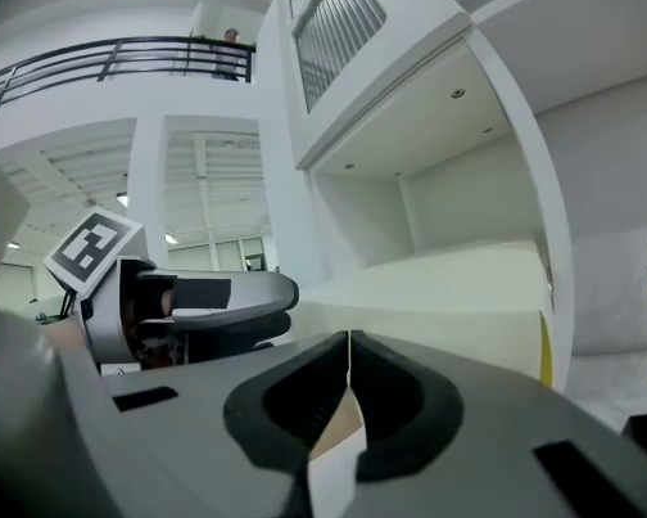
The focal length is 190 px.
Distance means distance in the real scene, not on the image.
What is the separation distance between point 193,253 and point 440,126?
6.11 meters

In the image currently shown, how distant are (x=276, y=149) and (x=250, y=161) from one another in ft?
4.96

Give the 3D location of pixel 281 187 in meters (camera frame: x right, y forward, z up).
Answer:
(-0.252, 1.088, 0.415)

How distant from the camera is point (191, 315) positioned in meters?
0.10

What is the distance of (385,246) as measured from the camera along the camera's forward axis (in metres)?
0.35

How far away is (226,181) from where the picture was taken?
2596mm

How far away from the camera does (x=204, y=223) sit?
3.81 m

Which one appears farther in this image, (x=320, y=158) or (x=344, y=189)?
(x=344, y=189)

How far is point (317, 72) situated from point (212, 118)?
1.58 metres

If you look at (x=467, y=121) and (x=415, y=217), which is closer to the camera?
(x=467, y=121)

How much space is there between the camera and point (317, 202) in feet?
0.96

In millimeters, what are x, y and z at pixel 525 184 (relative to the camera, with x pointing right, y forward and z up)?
(303, 185, 106)

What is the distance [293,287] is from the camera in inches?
5.04

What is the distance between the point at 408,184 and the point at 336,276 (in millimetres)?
261

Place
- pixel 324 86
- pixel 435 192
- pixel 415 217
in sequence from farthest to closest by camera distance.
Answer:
pixel 415 217 → pixel 435 192 → pixel 324 86

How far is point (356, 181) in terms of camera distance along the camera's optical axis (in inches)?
12.68

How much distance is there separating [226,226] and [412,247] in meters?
4.72

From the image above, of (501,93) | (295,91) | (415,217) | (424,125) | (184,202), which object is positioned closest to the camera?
(501,93)

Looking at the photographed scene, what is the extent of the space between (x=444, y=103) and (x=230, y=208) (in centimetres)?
405.5

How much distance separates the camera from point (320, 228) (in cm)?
29.6

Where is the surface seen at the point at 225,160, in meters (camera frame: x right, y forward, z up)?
(-1.233, 2.102, 1.163)

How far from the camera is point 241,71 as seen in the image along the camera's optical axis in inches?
56.36

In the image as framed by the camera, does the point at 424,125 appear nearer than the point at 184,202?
Yes
